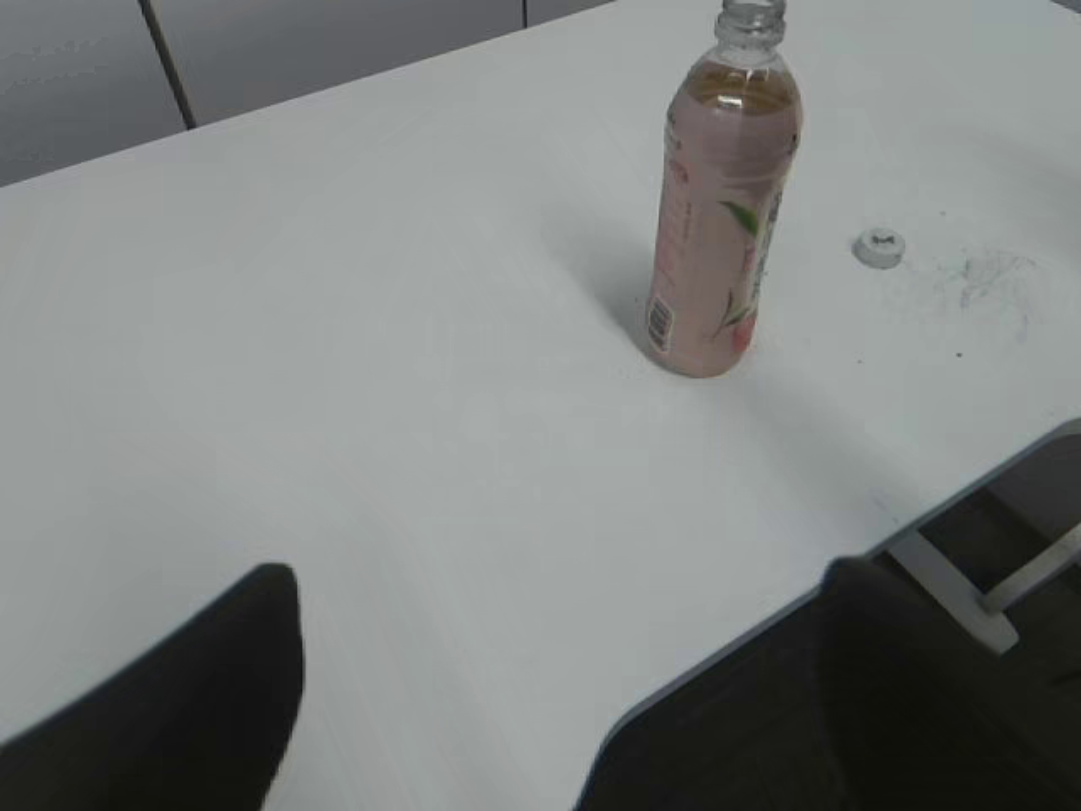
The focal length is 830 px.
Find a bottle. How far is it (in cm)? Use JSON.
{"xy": [737, 110], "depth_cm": 34.4}
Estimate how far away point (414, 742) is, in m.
0.337
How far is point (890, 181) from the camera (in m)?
0.585
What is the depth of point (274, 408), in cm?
45.4
